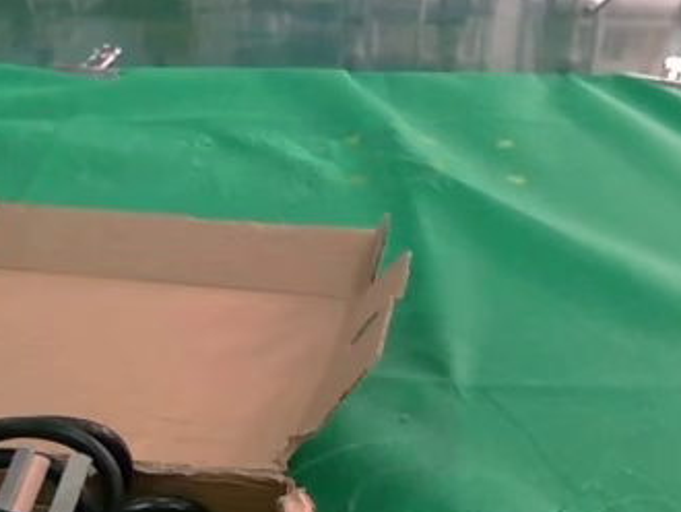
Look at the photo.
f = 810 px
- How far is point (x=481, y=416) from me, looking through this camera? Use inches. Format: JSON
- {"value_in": 13.6}
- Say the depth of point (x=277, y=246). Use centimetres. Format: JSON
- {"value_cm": 43.6}
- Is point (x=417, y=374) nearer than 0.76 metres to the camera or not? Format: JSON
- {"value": true}
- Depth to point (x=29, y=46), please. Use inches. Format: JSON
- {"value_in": 116.2}
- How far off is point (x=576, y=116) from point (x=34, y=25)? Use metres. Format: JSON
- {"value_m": 2.981}
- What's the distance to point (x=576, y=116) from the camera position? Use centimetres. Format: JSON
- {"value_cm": 62.4}
